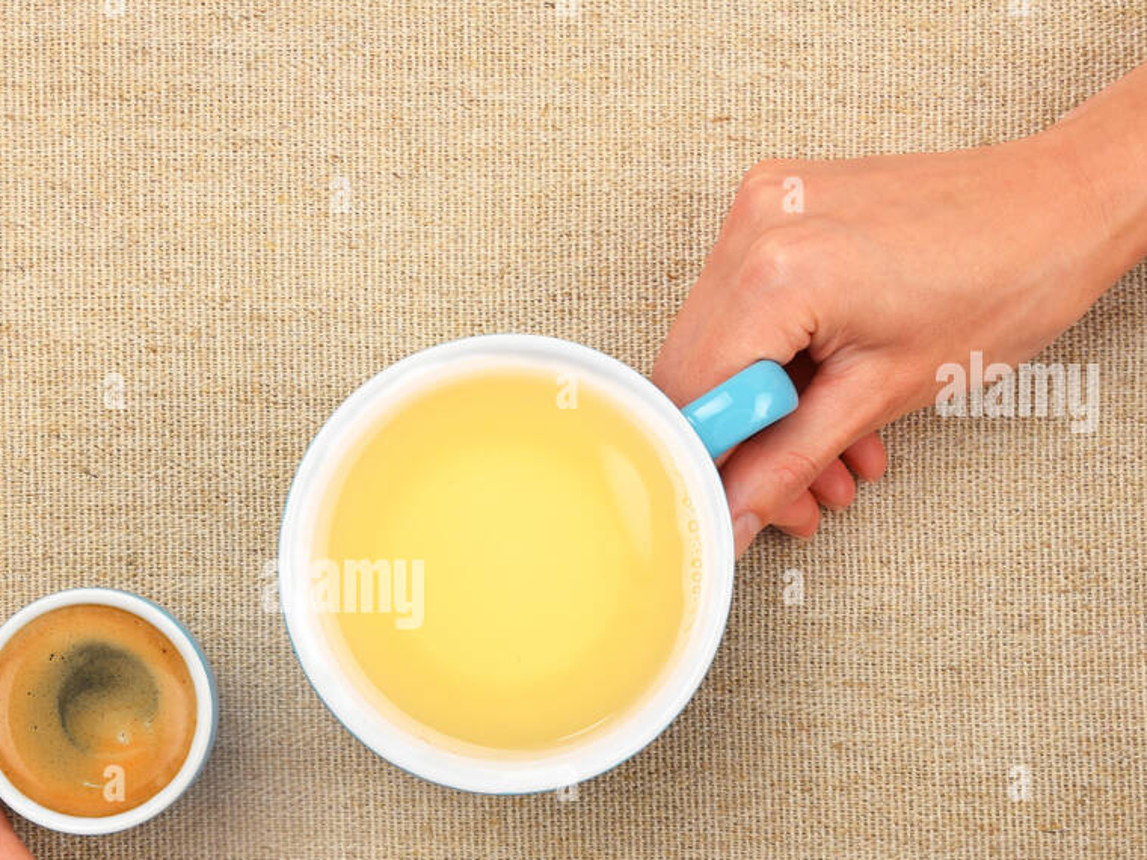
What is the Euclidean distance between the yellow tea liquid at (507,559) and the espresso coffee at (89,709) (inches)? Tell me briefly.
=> Looks like 4.8 inches.
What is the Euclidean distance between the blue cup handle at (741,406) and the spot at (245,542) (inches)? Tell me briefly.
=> Looks like 6.0 inches.
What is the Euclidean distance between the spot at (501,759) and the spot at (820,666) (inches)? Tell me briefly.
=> Looks like 5.0 inches.
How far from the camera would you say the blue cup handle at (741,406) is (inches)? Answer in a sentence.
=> It's 16.4 inches away.
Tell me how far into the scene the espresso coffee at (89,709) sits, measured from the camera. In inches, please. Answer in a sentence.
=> I'd estimate 18.3 inches.
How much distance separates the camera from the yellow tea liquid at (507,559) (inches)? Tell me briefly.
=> About 16.5 inches from the camera.
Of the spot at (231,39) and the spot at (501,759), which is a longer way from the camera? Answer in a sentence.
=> The spot at (231,39) sits farther back.
